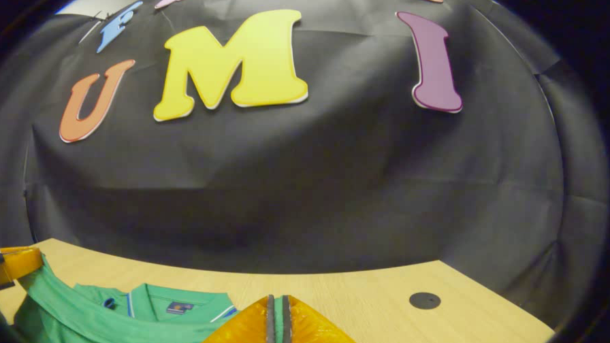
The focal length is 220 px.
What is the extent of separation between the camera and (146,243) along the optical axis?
38.6cm

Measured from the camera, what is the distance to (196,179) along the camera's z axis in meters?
0.390

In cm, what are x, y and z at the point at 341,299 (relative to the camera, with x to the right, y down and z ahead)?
(6.2, 21.8, 27.9)

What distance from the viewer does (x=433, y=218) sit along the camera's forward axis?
397 millimetres

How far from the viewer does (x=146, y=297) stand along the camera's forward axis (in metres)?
0.206

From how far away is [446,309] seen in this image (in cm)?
21.0

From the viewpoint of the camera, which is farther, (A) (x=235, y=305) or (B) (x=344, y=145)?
(B) (x=344, y=145)

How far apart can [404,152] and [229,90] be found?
0.370 metres

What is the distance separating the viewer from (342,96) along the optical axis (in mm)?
386

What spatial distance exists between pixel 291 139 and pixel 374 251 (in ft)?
0.994

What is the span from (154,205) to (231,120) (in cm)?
26.4

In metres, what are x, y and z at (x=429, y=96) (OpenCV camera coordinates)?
(0.263, -0.186, 0.378)

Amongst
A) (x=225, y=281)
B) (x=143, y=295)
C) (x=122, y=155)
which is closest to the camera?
(x=143, y=295)

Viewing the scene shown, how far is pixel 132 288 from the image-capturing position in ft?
0.757

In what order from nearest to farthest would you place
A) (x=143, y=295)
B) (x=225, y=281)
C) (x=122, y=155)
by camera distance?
(x=143, y=295)
(x=225, y=281)
(x=122, y=155)

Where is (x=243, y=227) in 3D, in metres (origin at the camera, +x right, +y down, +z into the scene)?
(-0.121, 0.124, 0.403)

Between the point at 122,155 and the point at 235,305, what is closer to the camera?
the point at 235,305

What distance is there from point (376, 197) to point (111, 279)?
0.553 meters

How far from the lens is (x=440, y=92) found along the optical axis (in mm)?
376

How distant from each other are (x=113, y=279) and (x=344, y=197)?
48.9 cm

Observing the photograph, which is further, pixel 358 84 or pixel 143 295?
pixel 358 84

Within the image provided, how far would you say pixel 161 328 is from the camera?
0.469ft

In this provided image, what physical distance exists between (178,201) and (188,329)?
299mm
